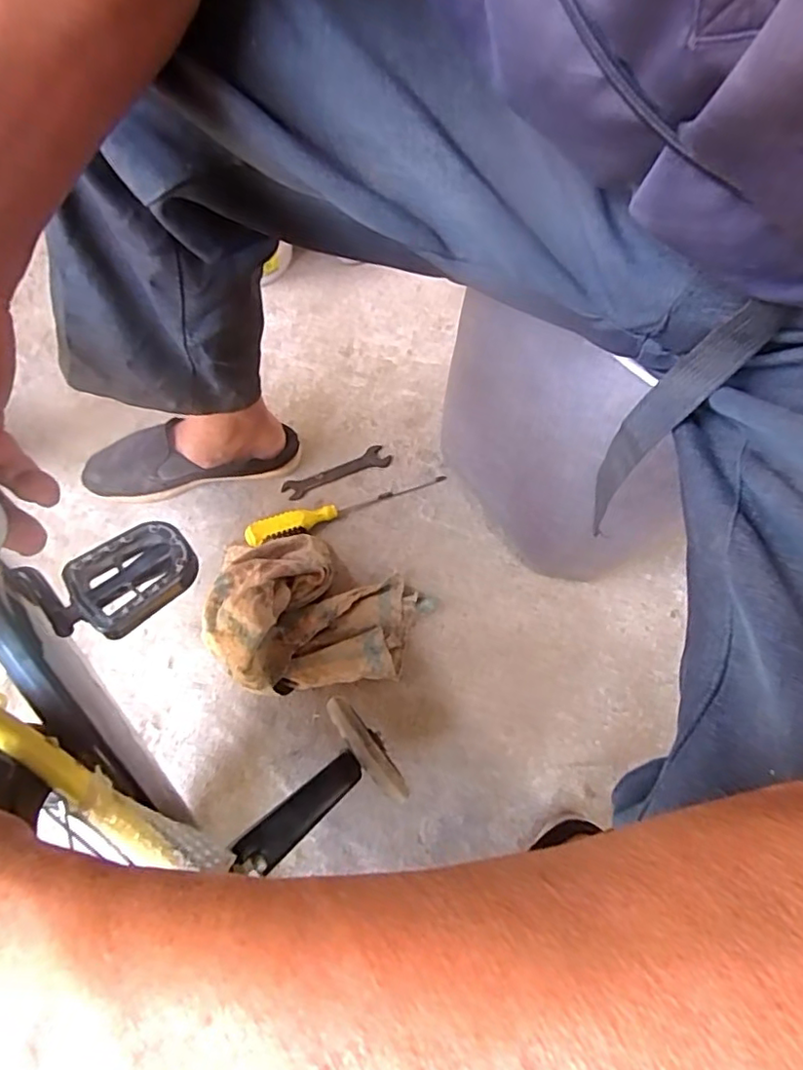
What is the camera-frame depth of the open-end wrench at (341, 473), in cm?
73.1
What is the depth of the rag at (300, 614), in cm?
61.2
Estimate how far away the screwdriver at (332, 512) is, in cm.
69.8
